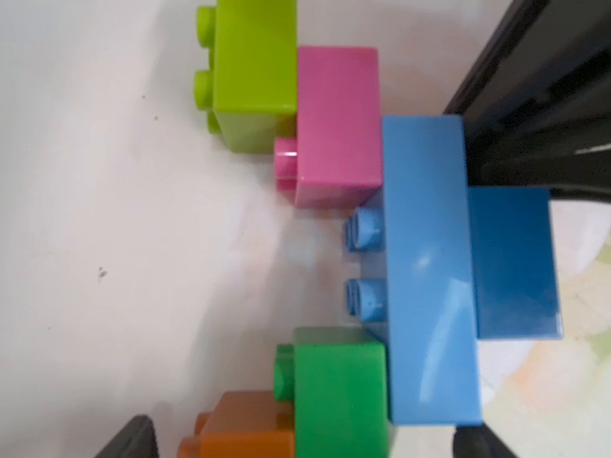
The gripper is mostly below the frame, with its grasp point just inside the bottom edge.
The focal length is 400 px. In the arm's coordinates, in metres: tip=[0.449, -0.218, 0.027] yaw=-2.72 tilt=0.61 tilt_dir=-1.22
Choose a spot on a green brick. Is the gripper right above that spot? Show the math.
Green brick: pixel (339, 424)
Spot straight below the gripper: (309, 438)
Gap right in the picture ≈ 0.006 m
Gap up in the picture ≈ 0.006 m
Picture right, in the arm's axes = (cos(yaw), sin(yaw)) = (cos(-2.72), sin(-2.72)) = (-0.912, -0.409)
Picture up, in the arm's axes = (-sin(yaw), cos(yaw)) = (0.409, -0.912)
Move = gap right × picture right + gap up × picture up = 0.006 × (-0.912, -0.409) + 0.006 × (0.409, -0.912) = (-0.003, -0.008) m
Target = tip + move = (0.449, -0.218) + (-0.003, -0.008) = (0.446, -0.226) m
Distance to move = √((-0.003)² + (-0.008)²) = 0.009 m
Lined up (within 0.02 m)? 0.009 < 0.02, so yes
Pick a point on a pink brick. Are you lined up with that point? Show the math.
Pink brick: pixel (336, 124)
Spot straight below the gripper: (309, 438)
Gap right in the picture ≈ 0.007 m
Gap up in the picture ≈ 0.071 m
Picture right, in the arm's axes = (cos(yaw), sin(yaw)) = (cos(-2.72), sin(-2.72)) = (-0.912, -0.409)
Picture up, in the arm's axes = (-sin(yaw), cos(yaw)) = (0.409, -0.912)
Move = gap right × picture right + gap up × picture up = 0.007 × (-0.912, -0.409) + 0.071 × (0.409, -0.912) = (0.023, -0.068) m
Target = tip + move = (0.449, -0.218) + (0.023, -0.068) = (0.472, -0.286) m
Distance to move = √(0.023² + (-0.068)²) = 0.072 m
Lined up (within 0.02 m)? 0.072 ≥ 0.02, so no
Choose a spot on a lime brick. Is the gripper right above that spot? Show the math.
Lime brick: pixel (254, 56)
Spot straight below the gripper: (309, 438)
Gap right in the picture ≈ -0.014 m
Gap up in the picture ≈ 0.088 m
Picture right, in the arm's axes = (cos(yaw), sin(yaw)) = (cos(-2.72), sin(-2.72)) = (-0.912, -0.409)
Picture up, in the arm's axes = (-sin(yaw), cos(yaw)) = (0.409, -0.912)
Move = gap right × picture right + gap up × picture up = -0.014 × (-0.912, -0.409) + 0.088 × (0.409, -0.912) = (0.049, -0.075) m
Target = tip + move = (0.449, -0.218) + (0.049, -0.075) = (0.498, -0.293) m
Distance to move = √(0.049² + (-0.075)²) = 0.090 m
Lined up (within 0.02 m)? 0.090 ≥ 0.02, so no
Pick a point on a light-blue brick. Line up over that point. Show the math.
Light-blue brick: pixel (428, 271)
Spot straight below the gripper: (309, 438)
Gap right in the picture ≈ 0.027 m
Gap up in the picture ≈ 0.037 m
Picture right, in the arm's axes = (cos(yaw), sin(yaw)) = (cos(-2.72), sin(-2.72)) = (-0.912, -0.409)
Picture up, in the arm's axes = (-sin(yaw), cos(yaw)) = (0.409, -0.912)
Move = gap right × picture right + gap up × picture up = 0.027 × (-0.912, -0.409) + 0.037 × (0.409, -0.912) = (-0.009, -0.045) m
Target = tip + move = (0.449, -0.218) + (-0.009, -0.045) = (0.440, -0.263) m
Distance to move = √((-0.009)² + (-0.045)²) = 0.046 m
Lined up already (within 0.02 m)? 0.046 ≥ 0.02, so no
